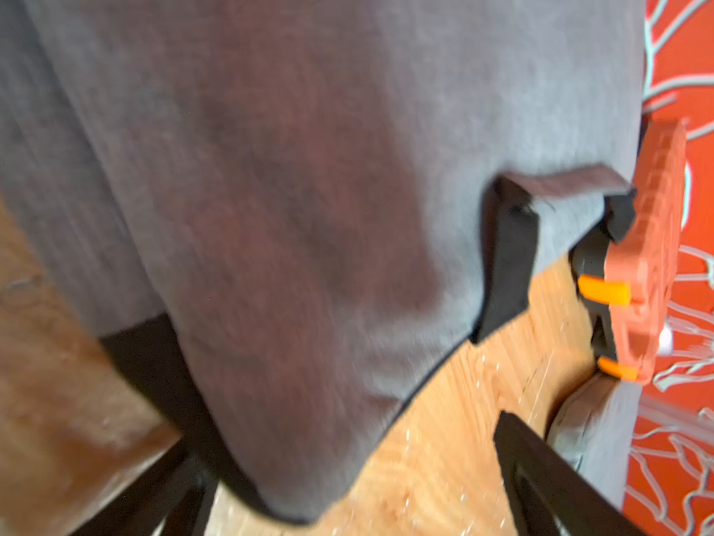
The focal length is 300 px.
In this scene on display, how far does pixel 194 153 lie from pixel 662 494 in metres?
1.01

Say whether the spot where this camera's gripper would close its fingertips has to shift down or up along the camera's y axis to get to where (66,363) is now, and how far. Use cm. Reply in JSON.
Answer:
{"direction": "up", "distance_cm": 2.6}

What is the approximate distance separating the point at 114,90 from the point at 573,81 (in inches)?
7.26

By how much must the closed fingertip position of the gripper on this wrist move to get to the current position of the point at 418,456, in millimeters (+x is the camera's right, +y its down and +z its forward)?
(37, 56, 84)

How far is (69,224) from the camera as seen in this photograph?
0.198 feet

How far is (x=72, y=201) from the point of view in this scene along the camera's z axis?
60 millimetres

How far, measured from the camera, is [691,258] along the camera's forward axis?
1.431ft

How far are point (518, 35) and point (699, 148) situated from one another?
411 millimetres

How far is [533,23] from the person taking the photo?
0.388ft

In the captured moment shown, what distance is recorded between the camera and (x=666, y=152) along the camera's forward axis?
11.72 inches

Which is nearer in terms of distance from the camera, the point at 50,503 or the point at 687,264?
the point at 50,503

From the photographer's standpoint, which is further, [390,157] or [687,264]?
[687,264]

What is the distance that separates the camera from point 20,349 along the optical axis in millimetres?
68

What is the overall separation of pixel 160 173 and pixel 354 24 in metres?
0.06

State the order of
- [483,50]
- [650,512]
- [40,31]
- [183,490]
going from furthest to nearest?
[650,512] → [483,50] → [183,490] → [40,31]

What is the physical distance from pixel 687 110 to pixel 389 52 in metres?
0.45

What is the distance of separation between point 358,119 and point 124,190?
6.0cm

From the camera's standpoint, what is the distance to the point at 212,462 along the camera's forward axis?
0.08m

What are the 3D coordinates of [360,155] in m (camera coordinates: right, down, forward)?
(0.001, -0.031, 0.088)

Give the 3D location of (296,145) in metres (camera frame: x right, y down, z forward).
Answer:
(-0.016, -0.030, 0.079)

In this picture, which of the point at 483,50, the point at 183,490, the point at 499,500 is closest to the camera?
the point at 183,490

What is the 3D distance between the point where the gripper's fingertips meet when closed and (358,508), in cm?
8.4

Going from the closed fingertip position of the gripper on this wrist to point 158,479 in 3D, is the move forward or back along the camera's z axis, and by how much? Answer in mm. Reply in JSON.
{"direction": "back", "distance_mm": 29}

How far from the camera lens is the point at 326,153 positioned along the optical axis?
83 mm

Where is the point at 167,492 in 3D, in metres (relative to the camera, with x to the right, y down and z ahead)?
(-0.043, 0.048, 0.069)

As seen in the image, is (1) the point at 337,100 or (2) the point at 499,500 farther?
(2) the point at 499,500

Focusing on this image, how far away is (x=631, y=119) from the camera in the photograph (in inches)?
7.93
